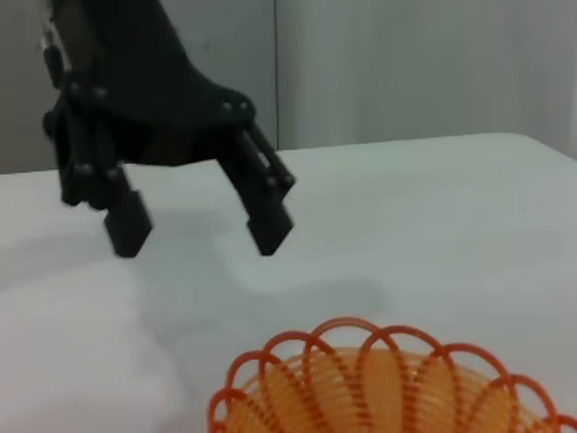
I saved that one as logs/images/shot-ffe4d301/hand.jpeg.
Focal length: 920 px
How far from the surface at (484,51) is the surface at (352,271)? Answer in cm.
50.8 centimetres.
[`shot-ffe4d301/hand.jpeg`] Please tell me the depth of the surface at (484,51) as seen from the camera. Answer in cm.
103.1 centimetres.
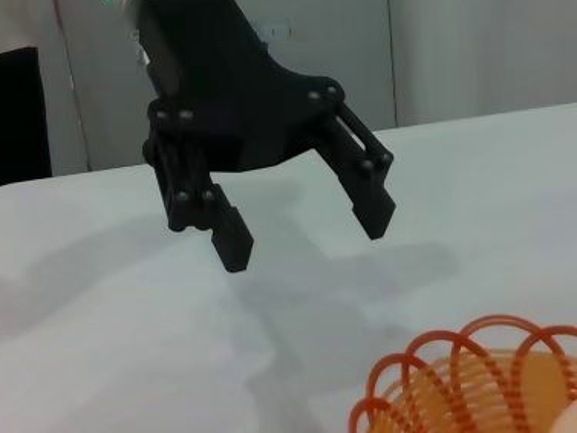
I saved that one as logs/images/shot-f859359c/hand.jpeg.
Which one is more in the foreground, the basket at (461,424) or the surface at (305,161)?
The basket at (461,424).
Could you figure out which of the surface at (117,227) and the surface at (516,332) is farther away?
The surface at (117,227).
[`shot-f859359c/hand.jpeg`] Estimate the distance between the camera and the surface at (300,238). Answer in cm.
59.3 centimetres.
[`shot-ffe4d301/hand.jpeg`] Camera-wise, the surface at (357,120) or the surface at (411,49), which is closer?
The surface at (411,49).
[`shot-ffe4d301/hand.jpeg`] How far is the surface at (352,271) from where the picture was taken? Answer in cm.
61.1 centimetres.
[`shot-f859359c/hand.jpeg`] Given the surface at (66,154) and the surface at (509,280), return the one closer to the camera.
The surface at (509,280).
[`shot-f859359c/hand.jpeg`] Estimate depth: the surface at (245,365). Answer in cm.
46.2 centimetres.
